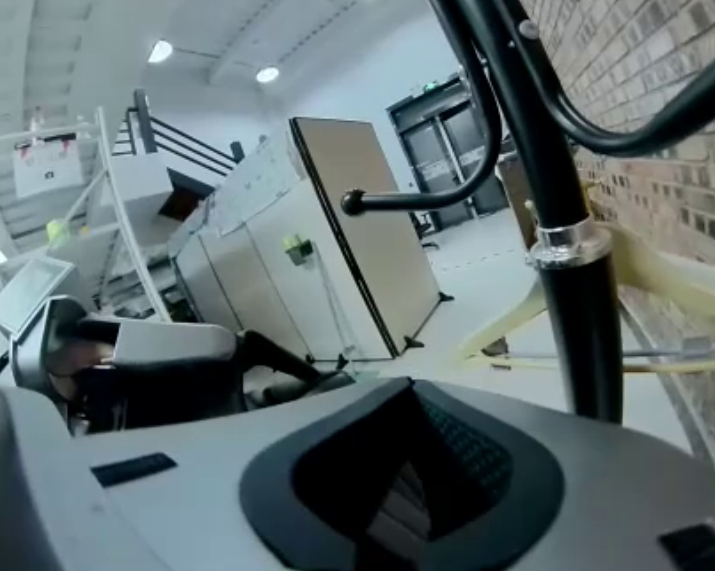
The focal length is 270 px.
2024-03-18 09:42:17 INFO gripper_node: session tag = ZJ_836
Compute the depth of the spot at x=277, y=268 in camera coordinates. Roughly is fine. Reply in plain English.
The spot at x=277, y=268 sits 7 ft from the camera.
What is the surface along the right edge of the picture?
A brick wall
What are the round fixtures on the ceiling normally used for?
Lighting the room
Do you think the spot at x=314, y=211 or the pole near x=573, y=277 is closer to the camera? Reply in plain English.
Checking the spot at x=314, y=211 against the pole near x=573, y=277, the one with less depth is the pole near x=573, y=277.
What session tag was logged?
ZJ_836
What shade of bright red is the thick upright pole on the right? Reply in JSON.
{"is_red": false, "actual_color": "black"}
